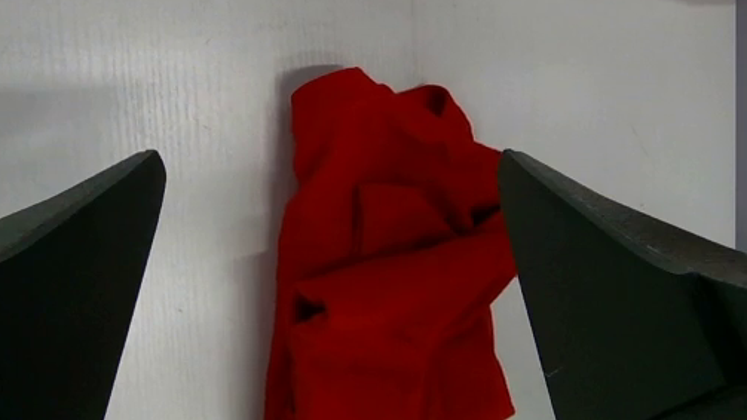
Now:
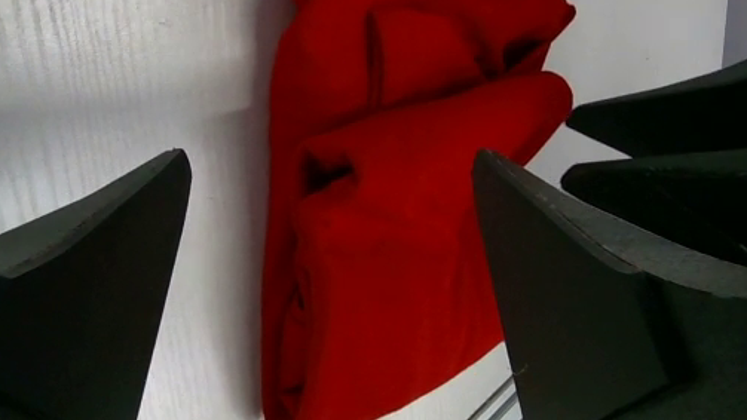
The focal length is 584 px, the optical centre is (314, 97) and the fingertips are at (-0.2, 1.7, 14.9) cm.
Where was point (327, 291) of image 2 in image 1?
[309, 400]
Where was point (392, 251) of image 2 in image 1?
[366, 372]
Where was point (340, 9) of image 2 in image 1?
[331, 186]
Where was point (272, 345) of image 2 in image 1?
out of view
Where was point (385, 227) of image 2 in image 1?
[359, 352]
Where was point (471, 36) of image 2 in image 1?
[440, 202]
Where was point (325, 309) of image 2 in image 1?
[307, 414]
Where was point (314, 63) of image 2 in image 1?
[309, 224]
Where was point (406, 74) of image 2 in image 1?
[382, 232]
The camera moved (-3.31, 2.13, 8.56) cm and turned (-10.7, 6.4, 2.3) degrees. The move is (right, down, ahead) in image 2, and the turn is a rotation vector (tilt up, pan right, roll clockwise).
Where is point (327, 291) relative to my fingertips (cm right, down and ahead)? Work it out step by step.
In image 1: (309, 400)
Lens distortion: small
Corrected for the turn = (309, 400) rotated by (10.7, -6.4, -2.3) degrees = (255, 275)
Shift in x = 255 - 327 = -72 px
Pixels from centre = 255 - 314 = -59 px
Depth = (focal length * move right - pixels from centre * move ahead) / shift = (584 * (-3.31) - (-59) * 8.56) / (-72) = (-1933.04 - (-505.04)) / (-72) = -1428 / (-72) = 19.8 cm
Right of the camera = (x - centre x) * depth / focal length = (327 - 314) * 19.8 / 584 = 0.4 cm
Down from the camera = (y - centre y) * depth / focal length = (291 - 97) * 19.8 / 584 = 6.6 cm
Offset = (right, down, depth) - fingertips = (0.4, 6.6, 19.8) - (-0.2, 1.7, 14.9) = (0.6, 4.9, 4.9) cm
If I closed now, would that point be between the fingertips? no
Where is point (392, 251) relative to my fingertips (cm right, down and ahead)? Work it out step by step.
In image 1: (366, 372)
Lens distortion: small
Corrected for the turn = (366, 372) rotated by (10.7, -6.4, -2.3) degrees = (307, 246)
Shift in x = 307 - 392 = -85 px
Pixels from centre = 307 - 314 = -7 px
Depth = (focal length * move right - pixels from centre * move ahead) / shift = (584 * (-3.31) - (-7) * 8.56) / (-85) = (-1933.04 - (-59.92)) / (-85) = -1873.12 / (-85) = 22.0 cm
Right of the camera = (x - centre x) * depth / focal length = (392 - 314) * 22.0 / 584 = 2.9 cm
Down from the camera = (y - centre y) * depth / focal length = (251 - 97) * 22.0 / 584 = 5.8 cm
Offset = (right, down, depth) - fingertips = (2.9, 5.8, 22.0) - (-0.2, 1.7, 14.9) = (3.1, 4.1, 7.1) cm
If I closed now, would that point be between the fingertips? no
